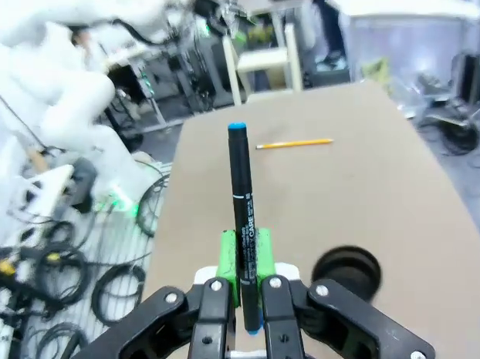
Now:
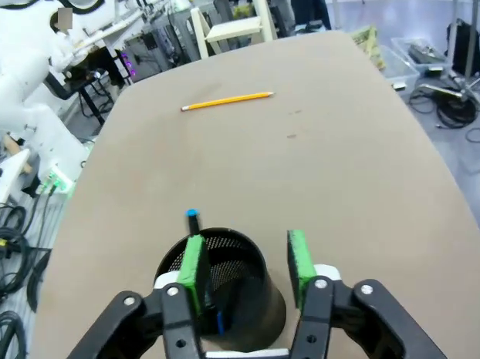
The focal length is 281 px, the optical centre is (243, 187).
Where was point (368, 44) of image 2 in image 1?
[380, 75]
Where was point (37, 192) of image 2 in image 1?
[94, 209]
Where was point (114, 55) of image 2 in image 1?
[138, 74]
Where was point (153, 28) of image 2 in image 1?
[178, 51]
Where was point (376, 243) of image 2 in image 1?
[419, 252]
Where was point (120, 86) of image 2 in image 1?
[139, 105]
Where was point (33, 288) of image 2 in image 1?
[98, 301]
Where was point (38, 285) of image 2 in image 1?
[103, 297]
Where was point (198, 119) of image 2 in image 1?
[274, 158]
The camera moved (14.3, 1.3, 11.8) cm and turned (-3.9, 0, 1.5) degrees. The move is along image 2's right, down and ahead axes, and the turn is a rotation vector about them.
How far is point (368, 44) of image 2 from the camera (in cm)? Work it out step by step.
Match in image 1: (380, 75)
Lens distortion: too large to triangulate
Estimated depth ≈ 177.7 cm
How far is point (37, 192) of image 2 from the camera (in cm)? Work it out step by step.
Match in image 1: (94, 209)
Lens distortion: too large to triangulate
Estimated depth ≈ 64.8 cm
